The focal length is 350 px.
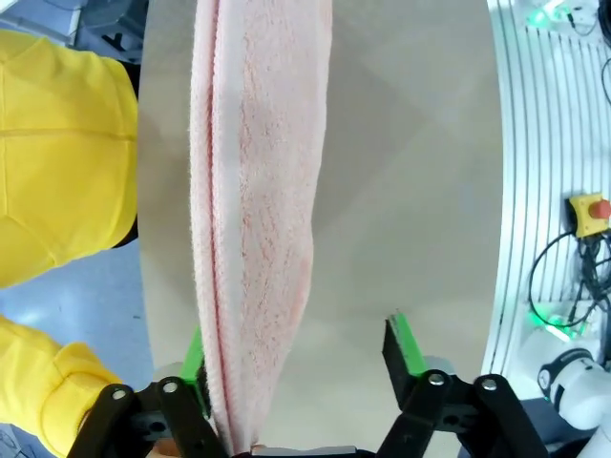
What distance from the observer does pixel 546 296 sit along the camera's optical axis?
1.997 ft

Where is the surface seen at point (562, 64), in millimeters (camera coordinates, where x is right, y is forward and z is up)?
(554, 531, 366)

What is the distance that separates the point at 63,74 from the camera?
356 mm

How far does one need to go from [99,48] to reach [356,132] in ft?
5.62

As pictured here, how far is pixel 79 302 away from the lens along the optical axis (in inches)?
64.76

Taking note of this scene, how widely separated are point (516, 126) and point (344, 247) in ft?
1.42

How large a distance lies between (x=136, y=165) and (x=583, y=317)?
92.6cm

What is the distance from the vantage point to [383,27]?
1.499 ft

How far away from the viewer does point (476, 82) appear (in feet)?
1.47

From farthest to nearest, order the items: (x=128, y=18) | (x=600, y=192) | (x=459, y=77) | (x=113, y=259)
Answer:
(x=113, y=259), (x=128, y=18), (x=600, y=192), (x=459, y=77)

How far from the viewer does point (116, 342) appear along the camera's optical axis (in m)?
1.64

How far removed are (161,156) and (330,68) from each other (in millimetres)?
307

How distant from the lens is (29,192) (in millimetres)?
339

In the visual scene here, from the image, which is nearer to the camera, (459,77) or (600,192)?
(459,77)

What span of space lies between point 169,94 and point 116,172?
155 mm

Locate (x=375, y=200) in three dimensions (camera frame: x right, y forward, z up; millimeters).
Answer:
(103, 497, 49)

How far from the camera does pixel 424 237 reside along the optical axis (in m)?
0.49

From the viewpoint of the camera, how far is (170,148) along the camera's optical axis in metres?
0.53

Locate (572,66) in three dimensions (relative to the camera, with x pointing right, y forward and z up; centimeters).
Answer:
(58.3, 52.7, 36.7)

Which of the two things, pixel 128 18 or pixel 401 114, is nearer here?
pixel 401 114

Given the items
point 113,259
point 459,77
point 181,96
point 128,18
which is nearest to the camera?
point 459,77

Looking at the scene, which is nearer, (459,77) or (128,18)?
(459,77)
